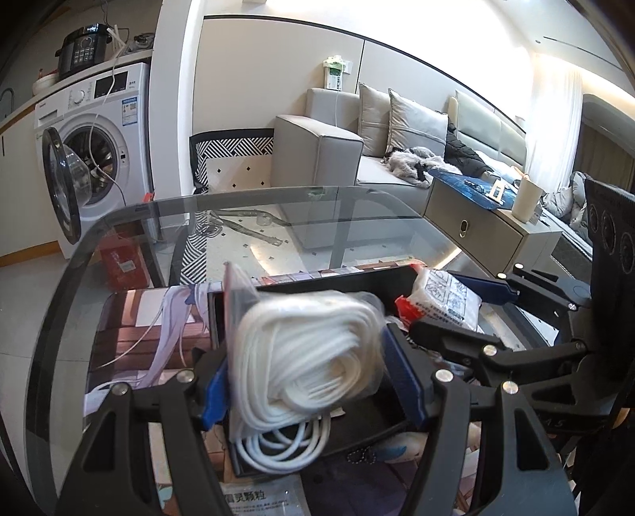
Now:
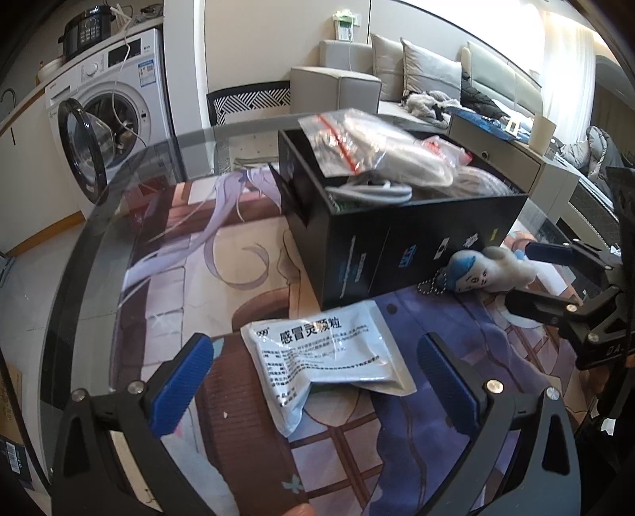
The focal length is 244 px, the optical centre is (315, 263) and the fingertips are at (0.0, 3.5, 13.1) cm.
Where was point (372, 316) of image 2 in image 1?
[295, 489]
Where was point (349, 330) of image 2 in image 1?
[272, 502]
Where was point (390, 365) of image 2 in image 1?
out of view
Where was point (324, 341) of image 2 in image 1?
[250, 508]
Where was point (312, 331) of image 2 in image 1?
[241, 499]
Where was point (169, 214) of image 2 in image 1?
[119, 336]
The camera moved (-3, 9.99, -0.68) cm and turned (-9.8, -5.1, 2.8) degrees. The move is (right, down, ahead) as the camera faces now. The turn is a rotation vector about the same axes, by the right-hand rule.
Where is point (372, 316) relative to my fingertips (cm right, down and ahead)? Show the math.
In image 1: (295, 489)
Lens distortion: too large to triangulate
Estimated depth ≈ 13.9 cm
Right of the camera ≈ 3.4 cm
Down from the camera ≈ 3.1 cm
Offset = (right, down, depth) − fingertips = (3.4, 3.1, 13.9) − (0.0, 3.5, 13.1) = (3.4, -0.4, 0.8) cm
If I closed now, would that point be between the fingertips? maybe
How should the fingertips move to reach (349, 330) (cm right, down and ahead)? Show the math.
In image 1: (272, 502)
Lens distortion: too large to triangulate
Estimated depth ≈ 13.3 cm
Right of the camera ≈ 1.9 cm
Down from the camera ≈ 3.8 cm
Offset = (right, down, depth) − fingertips = (1.9, 3.8, 13.3) − (0.0, 3.5, 13.1) = (1.9, 0.3, 0.2) cm
If I closed now, would that point be between the fingertips? yes
